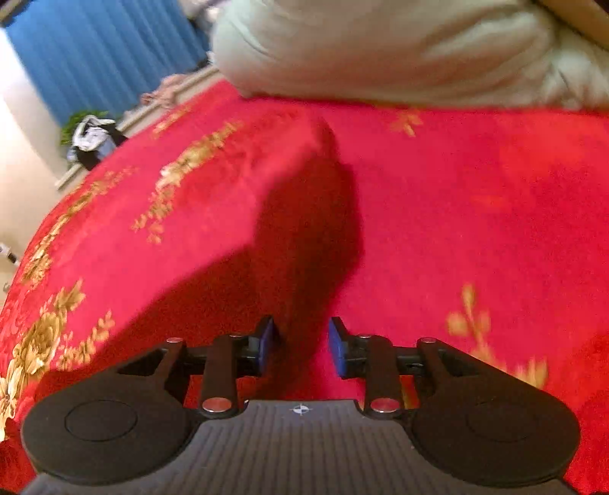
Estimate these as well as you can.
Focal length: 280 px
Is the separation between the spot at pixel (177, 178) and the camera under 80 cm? Yes.
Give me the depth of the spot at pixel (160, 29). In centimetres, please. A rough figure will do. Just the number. 146
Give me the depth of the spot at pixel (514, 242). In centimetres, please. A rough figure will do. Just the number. 17
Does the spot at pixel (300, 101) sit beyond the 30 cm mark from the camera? Yes.
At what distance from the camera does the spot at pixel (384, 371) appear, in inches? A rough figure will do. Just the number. 3
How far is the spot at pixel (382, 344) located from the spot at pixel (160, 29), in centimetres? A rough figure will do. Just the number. 246
